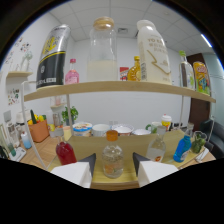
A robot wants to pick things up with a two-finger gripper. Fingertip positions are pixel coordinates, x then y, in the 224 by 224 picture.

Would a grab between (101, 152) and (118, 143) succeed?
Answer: Yes

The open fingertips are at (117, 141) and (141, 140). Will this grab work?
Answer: No

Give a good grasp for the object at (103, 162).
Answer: [[97, 150], [126, 149]]

